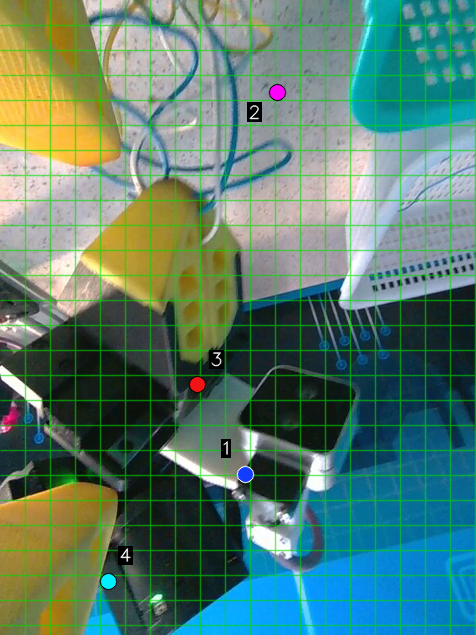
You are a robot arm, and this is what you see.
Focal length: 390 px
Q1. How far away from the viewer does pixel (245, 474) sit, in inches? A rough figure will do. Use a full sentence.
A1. The range from the camera to pixel (245, 474) is 6 in.

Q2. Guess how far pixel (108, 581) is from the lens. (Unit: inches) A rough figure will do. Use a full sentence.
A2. The z-distance from the camera to pixel (108, 581) is 8 in.

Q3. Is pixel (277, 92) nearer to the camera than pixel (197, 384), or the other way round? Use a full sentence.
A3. Between pixel (197, 384) and pixel (277, 92), the one that comes first in depth is pixel (197, 384).

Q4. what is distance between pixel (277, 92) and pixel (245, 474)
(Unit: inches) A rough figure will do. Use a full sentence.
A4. Pixel (245, 474) lies at a distance from pixel (277, 92) of about 11 in.

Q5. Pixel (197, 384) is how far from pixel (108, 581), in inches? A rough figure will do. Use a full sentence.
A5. distance from pixel (108, 581) to pixel (197, 384) is roughly 5 in

